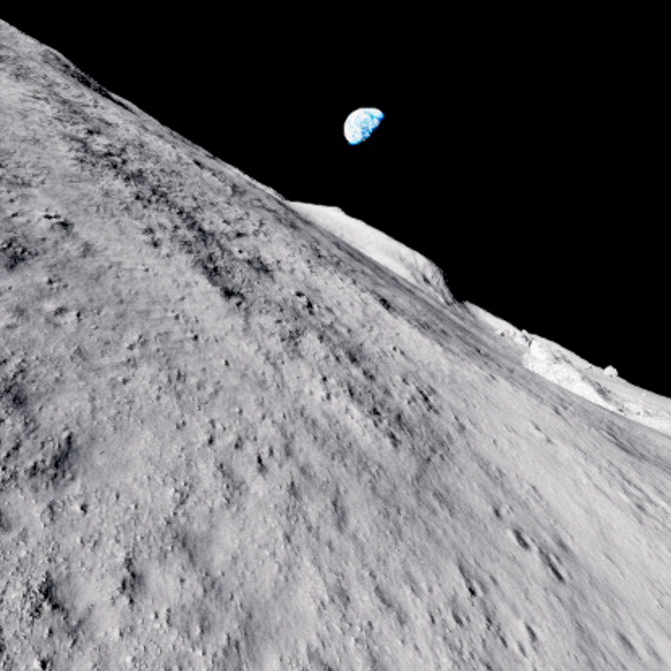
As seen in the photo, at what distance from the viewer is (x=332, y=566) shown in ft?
35.6

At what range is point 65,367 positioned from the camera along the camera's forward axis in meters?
11.8

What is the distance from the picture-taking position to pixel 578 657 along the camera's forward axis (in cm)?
1216

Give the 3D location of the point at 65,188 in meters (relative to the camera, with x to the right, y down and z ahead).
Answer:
(-10.86, -6.11, 21.66)

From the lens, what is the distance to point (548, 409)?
33018mm

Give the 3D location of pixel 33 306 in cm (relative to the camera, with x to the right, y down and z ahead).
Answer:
(-705, -79, 1305)

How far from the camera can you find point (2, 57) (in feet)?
159

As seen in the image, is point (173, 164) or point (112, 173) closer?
point (112, 173)

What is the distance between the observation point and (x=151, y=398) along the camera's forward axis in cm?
1244

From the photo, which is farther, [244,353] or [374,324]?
[374,324]

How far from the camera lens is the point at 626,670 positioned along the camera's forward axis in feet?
41.3

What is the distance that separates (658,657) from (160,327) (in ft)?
52.0

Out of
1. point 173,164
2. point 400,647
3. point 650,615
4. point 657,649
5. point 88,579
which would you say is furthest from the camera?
point 173,164

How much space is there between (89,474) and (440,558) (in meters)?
7.91

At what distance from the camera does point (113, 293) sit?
15.8m

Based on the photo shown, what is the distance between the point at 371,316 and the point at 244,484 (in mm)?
21791

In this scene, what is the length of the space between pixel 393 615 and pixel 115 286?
38.4 feet

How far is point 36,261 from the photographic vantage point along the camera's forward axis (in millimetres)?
14949

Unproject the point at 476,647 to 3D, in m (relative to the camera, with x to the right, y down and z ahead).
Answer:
(2.86, 6.09, 10.93)

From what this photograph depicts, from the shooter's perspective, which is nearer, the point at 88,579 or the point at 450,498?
the point at 88,579

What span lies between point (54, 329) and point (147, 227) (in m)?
11.6

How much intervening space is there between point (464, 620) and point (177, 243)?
60.6 ft

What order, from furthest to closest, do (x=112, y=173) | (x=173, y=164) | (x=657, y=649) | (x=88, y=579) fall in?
(x=173, y=164) > (x=112, y=173) > (x=657, y=649) > (x=88, y=579)
